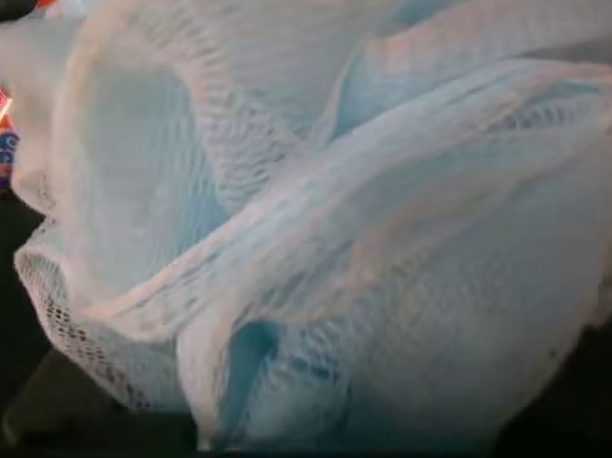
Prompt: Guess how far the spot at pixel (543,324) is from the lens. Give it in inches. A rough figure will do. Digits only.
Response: 3

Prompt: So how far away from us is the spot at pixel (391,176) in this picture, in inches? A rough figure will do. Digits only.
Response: 3

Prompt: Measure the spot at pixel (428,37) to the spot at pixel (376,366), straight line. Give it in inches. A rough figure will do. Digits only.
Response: 2

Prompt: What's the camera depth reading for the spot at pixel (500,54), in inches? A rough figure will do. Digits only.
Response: 3

